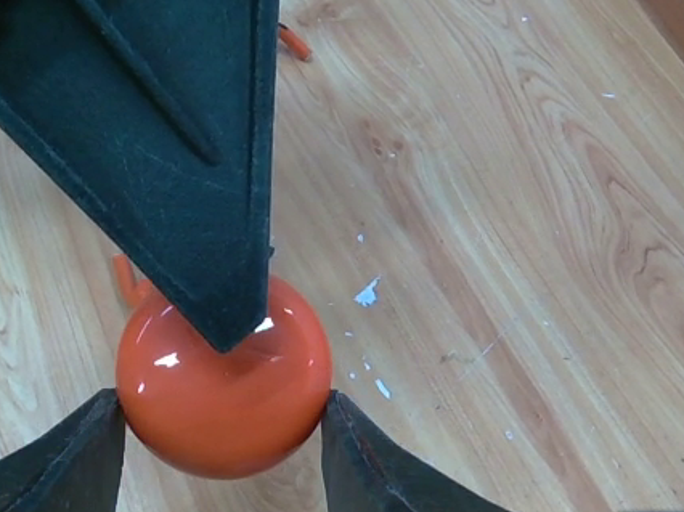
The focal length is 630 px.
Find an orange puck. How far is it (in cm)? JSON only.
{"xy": [225, 418], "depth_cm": 13.4}
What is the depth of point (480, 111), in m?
0.319
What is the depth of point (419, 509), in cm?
8.0
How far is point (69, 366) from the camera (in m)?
0.243
